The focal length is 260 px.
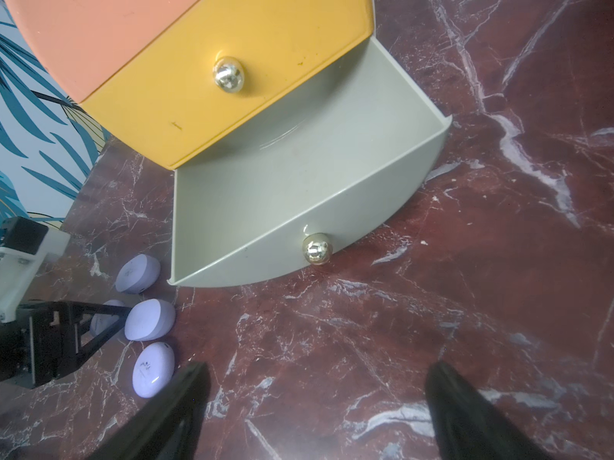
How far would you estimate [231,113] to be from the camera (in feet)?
0.73

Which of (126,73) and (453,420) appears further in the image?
(126,73)

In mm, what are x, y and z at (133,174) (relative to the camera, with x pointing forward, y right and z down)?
(517, -339, -102)

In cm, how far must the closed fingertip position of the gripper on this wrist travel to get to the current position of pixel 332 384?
13.3

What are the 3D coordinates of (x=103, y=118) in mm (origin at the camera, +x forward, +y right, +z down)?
(207, -160, -82)

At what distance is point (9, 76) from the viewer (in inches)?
22.27

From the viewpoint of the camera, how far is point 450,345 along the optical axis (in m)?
0.18

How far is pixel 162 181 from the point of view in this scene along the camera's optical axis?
0.46 m

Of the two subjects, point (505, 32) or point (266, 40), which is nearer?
point (266, 40)

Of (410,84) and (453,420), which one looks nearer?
(453,420)

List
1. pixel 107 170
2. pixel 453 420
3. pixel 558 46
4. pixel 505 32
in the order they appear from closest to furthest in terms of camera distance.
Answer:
1. pixel 453 420
2. pixel 558 46
3. pixel 505 32
4. pixel 107 170

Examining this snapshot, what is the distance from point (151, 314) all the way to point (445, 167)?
343 millimetres

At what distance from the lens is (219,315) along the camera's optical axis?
29.0 centimetres

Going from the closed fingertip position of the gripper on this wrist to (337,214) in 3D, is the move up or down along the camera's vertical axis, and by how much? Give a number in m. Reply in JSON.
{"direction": "up", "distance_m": 0.059}

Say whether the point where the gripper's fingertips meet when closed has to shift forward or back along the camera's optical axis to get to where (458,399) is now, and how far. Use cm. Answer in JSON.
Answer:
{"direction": "back", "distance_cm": 2.1}

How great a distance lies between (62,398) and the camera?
14.08 inches

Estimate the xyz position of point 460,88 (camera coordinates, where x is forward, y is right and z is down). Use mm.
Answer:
(257, 157, -135)

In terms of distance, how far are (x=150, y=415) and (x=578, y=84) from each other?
0.34m

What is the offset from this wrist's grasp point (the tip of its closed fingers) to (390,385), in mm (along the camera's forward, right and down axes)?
(95, 59, 58)

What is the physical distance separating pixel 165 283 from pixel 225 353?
5.74 inches

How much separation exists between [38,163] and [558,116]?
2.977 ft

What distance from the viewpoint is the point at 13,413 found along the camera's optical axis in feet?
1.30

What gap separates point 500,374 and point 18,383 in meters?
0.40

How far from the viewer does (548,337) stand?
16.1cm

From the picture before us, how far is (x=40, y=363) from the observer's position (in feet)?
0.80

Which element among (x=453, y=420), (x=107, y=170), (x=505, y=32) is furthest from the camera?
(x=107, y=170)

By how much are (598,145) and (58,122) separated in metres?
0.94
